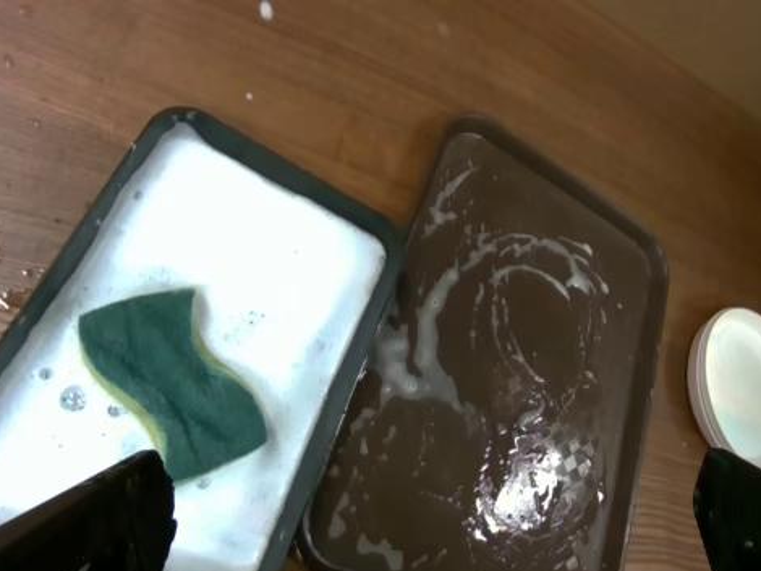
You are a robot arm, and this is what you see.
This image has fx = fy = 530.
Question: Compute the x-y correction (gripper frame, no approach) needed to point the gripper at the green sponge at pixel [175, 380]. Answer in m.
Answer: Shift 0.150 meters left and 0.107 meters down.

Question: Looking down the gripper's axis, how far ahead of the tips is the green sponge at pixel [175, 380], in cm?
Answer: 17.8 centimeters more.

